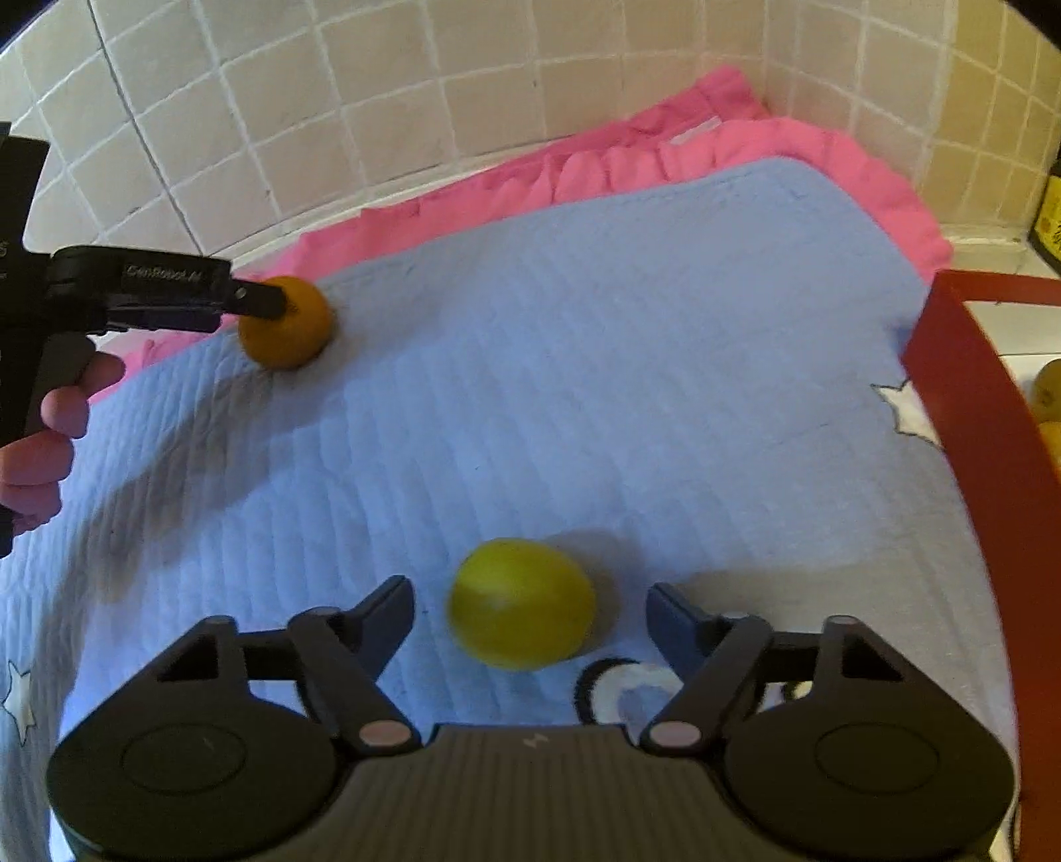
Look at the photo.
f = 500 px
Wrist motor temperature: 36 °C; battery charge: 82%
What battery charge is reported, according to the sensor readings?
82% battery charge
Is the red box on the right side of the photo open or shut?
The red box is open.
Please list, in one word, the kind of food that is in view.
Fruit
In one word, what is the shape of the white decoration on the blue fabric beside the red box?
Star
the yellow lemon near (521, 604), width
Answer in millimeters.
Approximately 49mm.
